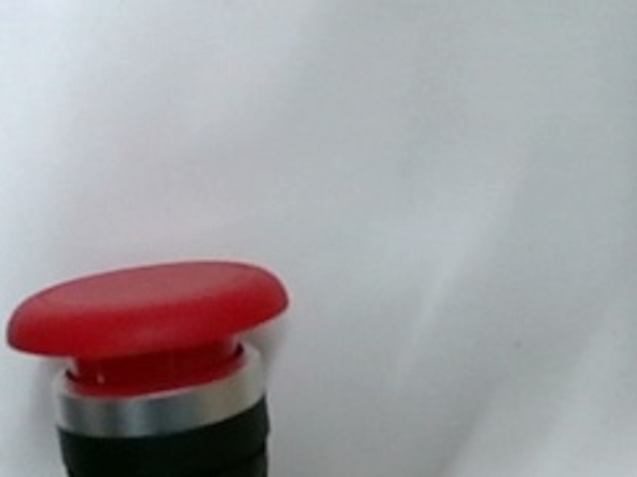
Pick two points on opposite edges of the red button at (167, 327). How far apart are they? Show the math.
Physical span ~ 3.6 cm
Opposite edges: (15, 346), (280, 313)
Span in the image = sqrt((280 - 15)**2 + (346 - 313)**2) = 267 px
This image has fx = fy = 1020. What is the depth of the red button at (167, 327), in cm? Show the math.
Depth = focal length * physical span / span in the image = 1020 * 3.6 / 267 = 13.8 cm
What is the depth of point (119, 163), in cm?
15.5
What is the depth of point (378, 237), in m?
0.160
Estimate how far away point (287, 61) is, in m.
0.152
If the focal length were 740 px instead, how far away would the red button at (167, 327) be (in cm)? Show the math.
Depth = focal length * physical span / span in the image = 740 * 3.6 / 267 = 10.0 cm
